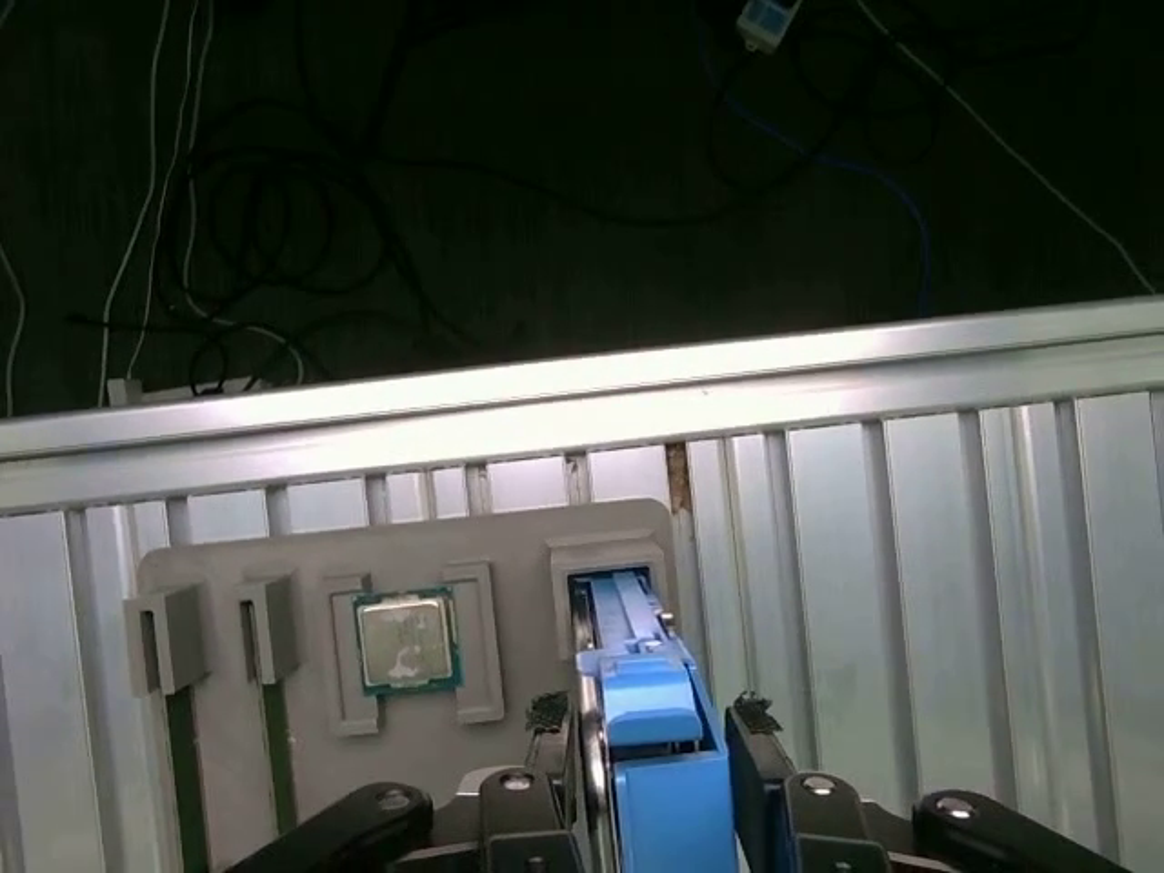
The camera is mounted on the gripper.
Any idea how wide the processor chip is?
1.5 inches
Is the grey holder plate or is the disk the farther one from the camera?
the grey holder plate
